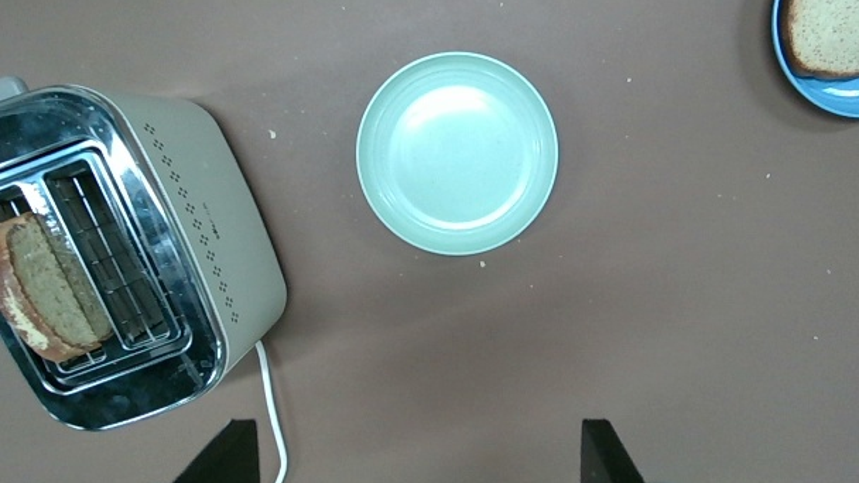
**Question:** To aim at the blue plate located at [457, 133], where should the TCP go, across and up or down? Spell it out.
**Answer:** One centimetre to the right; twelve centimetres up

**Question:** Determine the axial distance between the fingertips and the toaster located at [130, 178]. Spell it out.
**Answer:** Twenty-two centimetres

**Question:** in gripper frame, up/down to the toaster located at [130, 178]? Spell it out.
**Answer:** Seven centimetres up

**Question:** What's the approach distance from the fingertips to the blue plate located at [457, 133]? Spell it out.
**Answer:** Forty centimetres

